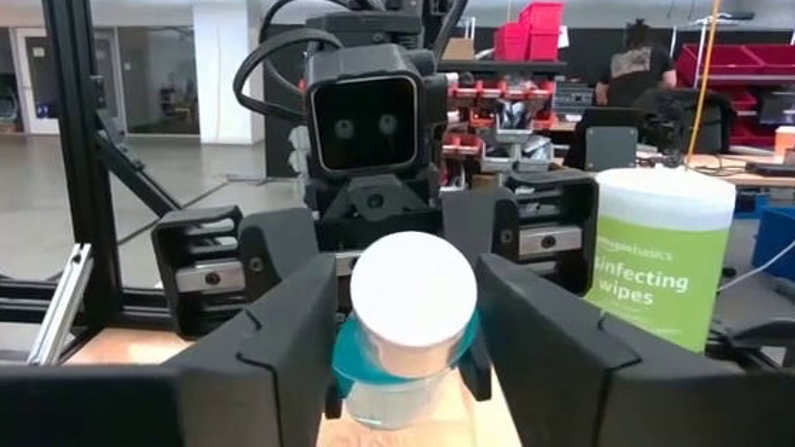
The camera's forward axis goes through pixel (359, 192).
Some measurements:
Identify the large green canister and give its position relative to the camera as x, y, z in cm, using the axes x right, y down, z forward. [24.2, 1.7, 36.8]
